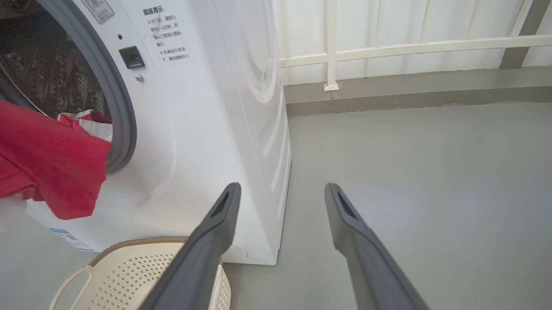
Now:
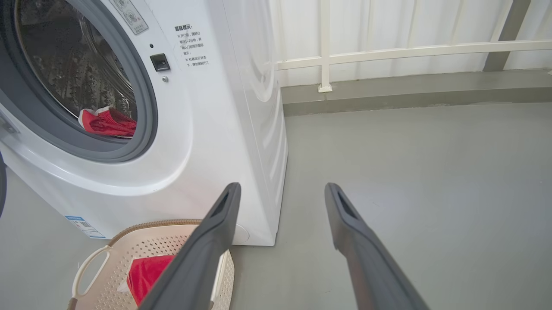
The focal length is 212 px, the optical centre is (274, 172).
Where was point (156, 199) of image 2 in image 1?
[142, 215]
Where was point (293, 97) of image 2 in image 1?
[296, 97]
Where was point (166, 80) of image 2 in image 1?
[141, 79]
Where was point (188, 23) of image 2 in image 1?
[160, 5]
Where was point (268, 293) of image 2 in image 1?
out of view
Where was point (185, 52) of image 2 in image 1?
[159, 43]
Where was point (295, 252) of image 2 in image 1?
[299, 271]
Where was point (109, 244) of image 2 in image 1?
[91, 264]
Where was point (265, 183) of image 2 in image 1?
[265, 196]
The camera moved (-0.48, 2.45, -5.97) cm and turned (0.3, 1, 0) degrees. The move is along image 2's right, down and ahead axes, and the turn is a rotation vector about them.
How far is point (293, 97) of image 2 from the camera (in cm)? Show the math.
Same point in image 1: (296, 97)
Lens distortion: small
Without the rotation = (296, 97) rotated by (-0.3, -1, 0) degrees = (292, 98)
Shift in x = 292 - 293 = -1 px, too small to triangulate
Estimated depth: about 115.4 cm
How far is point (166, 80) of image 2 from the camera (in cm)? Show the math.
Same point in image 1: (141, 79)
Lens distortion: small
Without the rotation = (141, 79) rotated by (-0.3, -1, 0) degrees = (136, 79)
Shift in x = 136 - 166 = -30 px
Pixels from centre = 136 - 274 = -138 px
Depth = (focal length * move right - pixels from centre * move ahead) / shift = (212 * (-0.48) - (-138) * (-5.97)) / (-30) = (-101.76 - 823.86) / (-30) = -925.62 / (-30) = 30.9 cm
